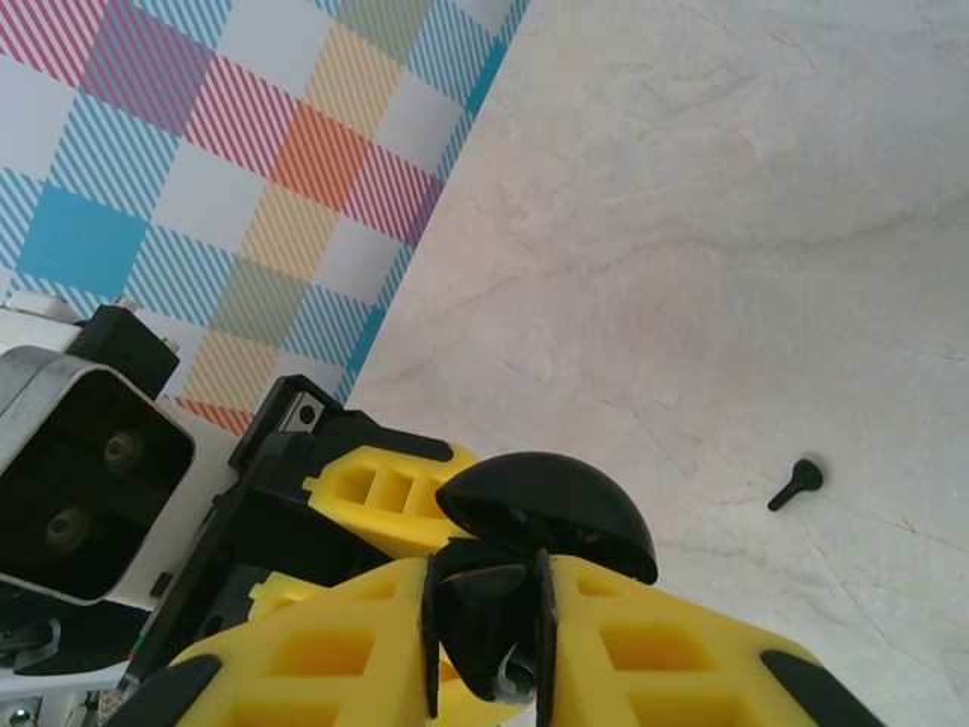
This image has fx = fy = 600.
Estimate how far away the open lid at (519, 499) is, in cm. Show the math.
Real size: about 4.1 cm
Endpoints: (447, 482), (648, 530)
Size in pixels = sqrt((648 - 447)^2 + (530 - 482)^2) = 207 px
Depth = focal length * real size / size in pixels = 600 * 4.1 / 207 = 11.9 cm
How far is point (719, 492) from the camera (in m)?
0.334
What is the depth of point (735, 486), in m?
0.328
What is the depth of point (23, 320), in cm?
14.6
